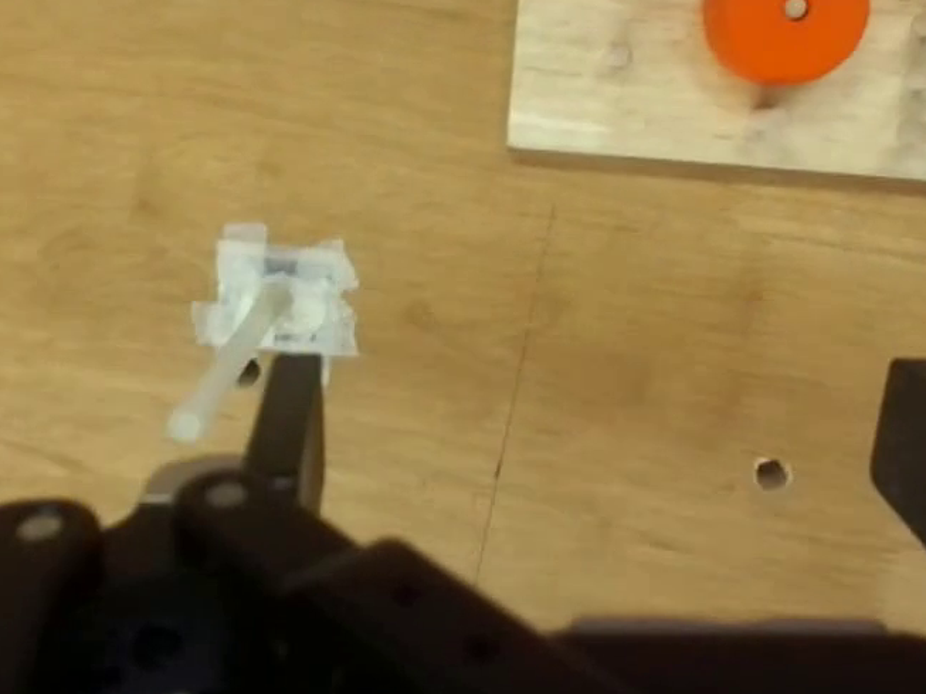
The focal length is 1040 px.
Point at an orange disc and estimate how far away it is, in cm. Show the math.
Position in the image: (787, 2)
Endpoints: (701, 9), (868, 9)
Size in pixels = 868 - 701 = 167 px
Real size: about 4.0 cm
Distance = focal length * real size / size in pixels = 1040 * 4.0 / 167 = 24.9 cm
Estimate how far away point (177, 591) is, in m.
0.111
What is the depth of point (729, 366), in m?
0.303
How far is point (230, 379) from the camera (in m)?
0.301
